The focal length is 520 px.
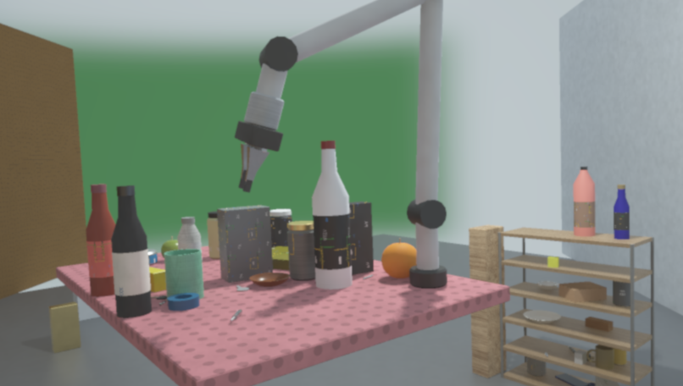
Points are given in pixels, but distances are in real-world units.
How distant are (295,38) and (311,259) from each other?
47.1 centimetres

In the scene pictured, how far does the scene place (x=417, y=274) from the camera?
1028 millimetres

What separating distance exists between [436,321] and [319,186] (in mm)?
352

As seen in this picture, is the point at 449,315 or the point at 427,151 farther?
the point at 427,151

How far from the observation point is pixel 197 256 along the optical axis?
1.009 m

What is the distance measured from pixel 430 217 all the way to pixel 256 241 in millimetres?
401

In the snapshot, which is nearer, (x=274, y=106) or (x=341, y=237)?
(x=274, y=106)

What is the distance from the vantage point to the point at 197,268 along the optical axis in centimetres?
100.8

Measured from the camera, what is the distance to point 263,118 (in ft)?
2.922

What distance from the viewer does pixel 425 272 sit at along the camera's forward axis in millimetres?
1020

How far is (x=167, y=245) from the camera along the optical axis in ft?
4.637

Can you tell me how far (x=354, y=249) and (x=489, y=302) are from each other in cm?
32.4

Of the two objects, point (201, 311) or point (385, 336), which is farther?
point (201, 311)

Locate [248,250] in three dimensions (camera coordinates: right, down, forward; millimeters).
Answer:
(-208, 130, 1161)

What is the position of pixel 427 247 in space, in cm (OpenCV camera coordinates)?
(17.1, 10.8, 103.1)

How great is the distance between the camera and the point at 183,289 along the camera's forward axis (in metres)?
0.991

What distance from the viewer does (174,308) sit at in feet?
3.074
